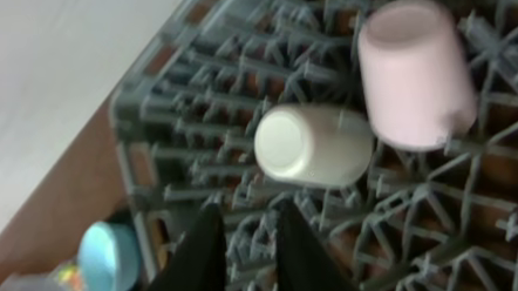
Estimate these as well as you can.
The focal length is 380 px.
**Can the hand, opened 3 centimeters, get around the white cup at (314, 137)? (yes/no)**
no

